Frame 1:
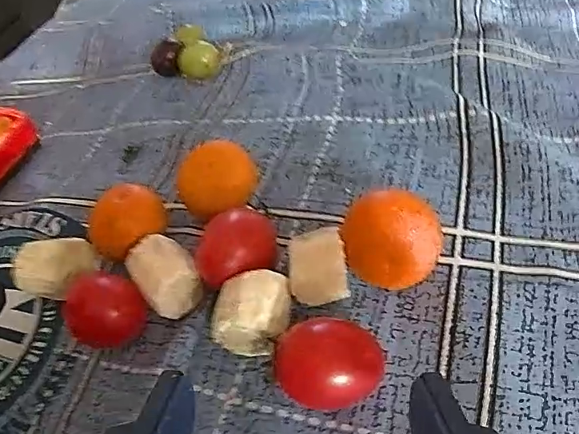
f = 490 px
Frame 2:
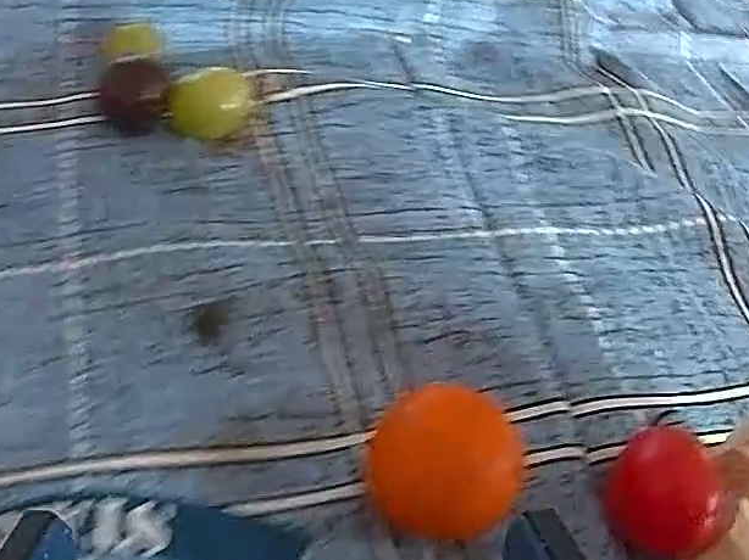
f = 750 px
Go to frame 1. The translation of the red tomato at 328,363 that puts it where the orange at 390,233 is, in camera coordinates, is 2.2 centimeters right, 3.9 centimeters up and 1.9 centimeters forward.
